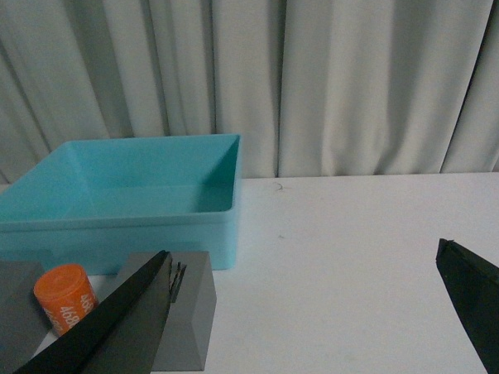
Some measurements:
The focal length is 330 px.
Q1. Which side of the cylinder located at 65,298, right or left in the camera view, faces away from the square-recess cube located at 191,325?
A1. left

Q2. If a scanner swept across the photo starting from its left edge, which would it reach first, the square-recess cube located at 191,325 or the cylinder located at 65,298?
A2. the cylinder

